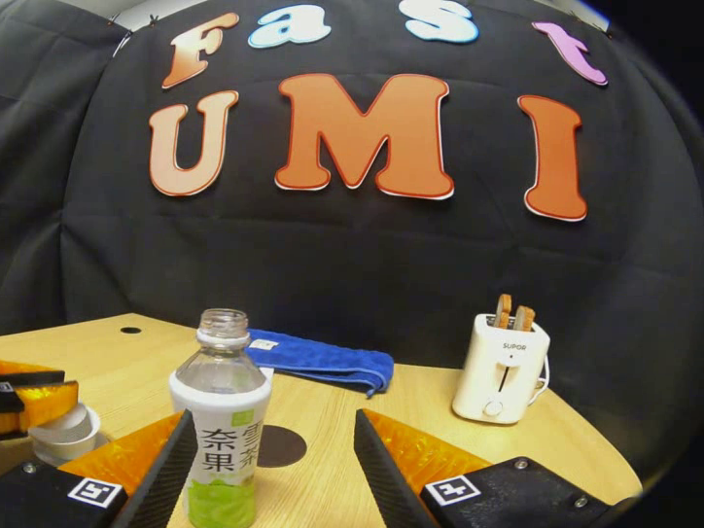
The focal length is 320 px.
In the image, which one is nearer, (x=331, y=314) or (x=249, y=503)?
(x=249, y=503)

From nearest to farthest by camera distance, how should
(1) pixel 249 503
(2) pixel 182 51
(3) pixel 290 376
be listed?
(1) pixel 249 503 → (3) pixel 290 376 → (2) pixel 182 51

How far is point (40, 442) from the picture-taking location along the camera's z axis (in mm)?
109

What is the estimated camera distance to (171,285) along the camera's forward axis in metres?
0.652

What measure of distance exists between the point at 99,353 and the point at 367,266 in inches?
21.02

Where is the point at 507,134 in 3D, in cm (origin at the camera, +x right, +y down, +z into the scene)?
(31.1, -27.1, 49.4)

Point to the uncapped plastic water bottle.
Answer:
[223,423]

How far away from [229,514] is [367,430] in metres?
0.145

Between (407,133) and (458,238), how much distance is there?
0.763 ft

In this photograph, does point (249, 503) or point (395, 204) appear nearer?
point (249, 503)

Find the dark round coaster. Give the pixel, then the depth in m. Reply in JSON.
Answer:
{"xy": [284, 445], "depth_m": 0.290}

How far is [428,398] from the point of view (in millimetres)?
451

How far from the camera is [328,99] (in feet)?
1.845

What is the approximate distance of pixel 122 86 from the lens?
682mm

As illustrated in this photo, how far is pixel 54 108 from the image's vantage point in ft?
1.847

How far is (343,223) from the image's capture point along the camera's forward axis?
1.887 feet

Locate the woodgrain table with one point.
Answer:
(318, 525)

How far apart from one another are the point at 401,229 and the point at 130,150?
755 millimetres

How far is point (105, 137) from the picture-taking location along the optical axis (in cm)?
68.5

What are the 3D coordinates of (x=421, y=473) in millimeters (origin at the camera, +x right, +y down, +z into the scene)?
(30, 79, 84)
